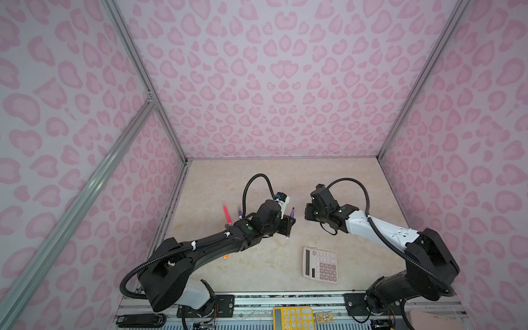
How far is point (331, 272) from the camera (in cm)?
81.0
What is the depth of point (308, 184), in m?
1.108
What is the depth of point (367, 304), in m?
0.729
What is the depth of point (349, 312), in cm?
73.3
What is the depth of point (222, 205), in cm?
102.5
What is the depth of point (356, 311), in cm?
73.4
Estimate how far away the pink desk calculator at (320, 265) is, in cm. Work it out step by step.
Edge pixels: (302, 262), (338, 268)
True span ≈ 14.7 cm
Apparent span = sqrt((338 - 302)^2 + (268 - 262)^2) = 36 px
Focal length ≈ 210 px
Depth = focal length * true span / apparent span = 210 * 14.7 / 36 = 85.8 cm
